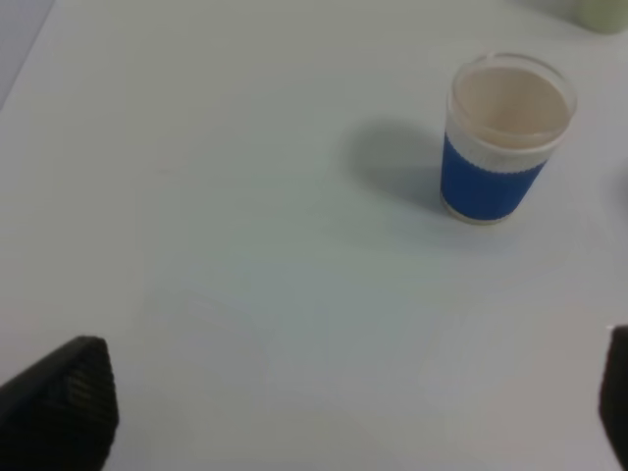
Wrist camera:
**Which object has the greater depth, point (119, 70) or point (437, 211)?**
point (119, 70)

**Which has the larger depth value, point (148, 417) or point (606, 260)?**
point (606, 260)

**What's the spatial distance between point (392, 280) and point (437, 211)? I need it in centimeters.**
approximately 6.6 centimetres

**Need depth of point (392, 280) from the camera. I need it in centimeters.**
approximately 37.1 centimetres

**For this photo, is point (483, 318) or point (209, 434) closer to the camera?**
point (209, 434)

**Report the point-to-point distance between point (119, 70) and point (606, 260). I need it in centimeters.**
approximately 39.2 centimetres

